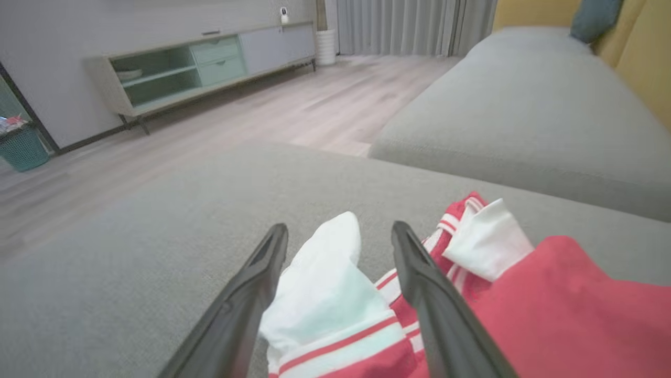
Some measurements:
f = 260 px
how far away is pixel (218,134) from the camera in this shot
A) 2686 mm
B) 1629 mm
B
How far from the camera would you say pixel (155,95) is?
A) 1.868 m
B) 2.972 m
A
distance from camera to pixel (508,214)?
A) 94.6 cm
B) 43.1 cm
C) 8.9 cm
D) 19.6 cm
D
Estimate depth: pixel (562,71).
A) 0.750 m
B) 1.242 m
A
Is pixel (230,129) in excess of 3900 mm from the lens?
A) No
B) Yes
A
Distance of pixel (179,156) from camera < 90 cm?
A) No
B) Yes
A
